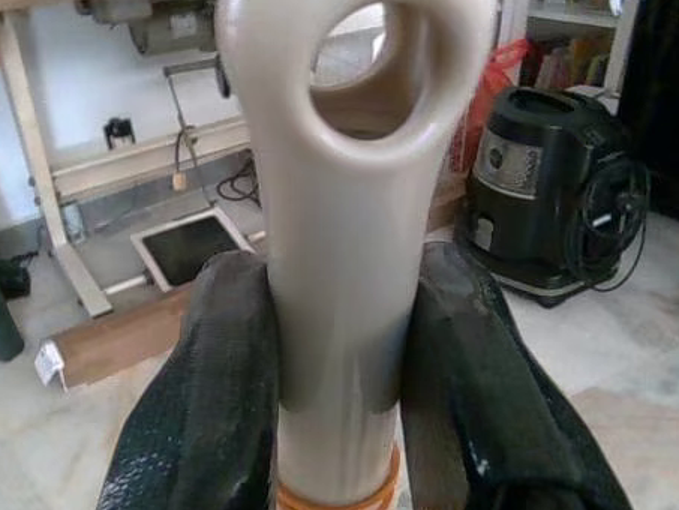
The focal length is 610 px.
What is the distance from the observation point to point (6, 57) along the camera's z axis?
3.663ft

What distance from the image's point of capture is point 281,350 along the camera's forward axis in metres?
0.088

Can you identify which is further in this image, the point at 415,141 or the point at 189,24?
the point at 189,24

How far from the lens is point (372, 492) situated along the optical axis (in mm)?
108

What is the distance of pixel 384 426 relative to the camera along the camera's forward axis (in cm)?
9.9

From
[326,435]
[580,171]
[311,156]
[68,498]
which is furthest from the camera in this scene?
[580,171]

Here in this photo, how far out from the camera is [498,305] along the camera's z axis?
8.5 cm

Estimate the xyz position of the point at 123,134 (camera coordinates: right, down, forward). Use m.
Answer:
(-0.567, -0.317, 1.567)

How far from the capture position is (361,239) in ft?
0.234

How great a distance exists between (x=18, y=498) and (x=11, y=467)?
0.070 meters

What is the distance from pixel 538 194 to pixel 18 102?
106.1 cm

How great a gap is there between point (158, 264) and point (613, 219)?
959mm

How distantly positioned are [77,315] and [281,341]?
1373 millimetres

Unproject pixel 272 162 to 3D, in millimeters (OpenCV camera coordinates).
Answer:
(-8, -10, 68)

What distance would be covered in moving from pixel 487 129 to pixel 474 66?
133.2 centimetres

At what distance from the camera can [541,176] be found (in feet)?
4.110

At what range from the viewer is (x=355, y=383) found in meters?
0.088

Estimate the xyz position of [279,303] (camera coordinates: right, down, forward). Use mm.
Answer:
(-8, 7, 83)

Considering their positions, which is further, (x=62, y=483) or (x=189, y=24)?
(x=189, y=24)

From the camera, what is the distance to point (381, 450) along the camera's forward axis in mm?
103

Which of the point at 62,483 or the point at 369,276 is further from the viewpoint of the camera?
the point at 62,483

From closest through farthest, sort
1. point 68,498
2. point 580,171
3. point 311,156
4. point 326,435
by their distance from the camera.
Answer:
point 311,156 < point 326,435 < point 68,498 < point 580,171

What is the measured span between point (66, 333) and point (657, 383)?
110.9cm
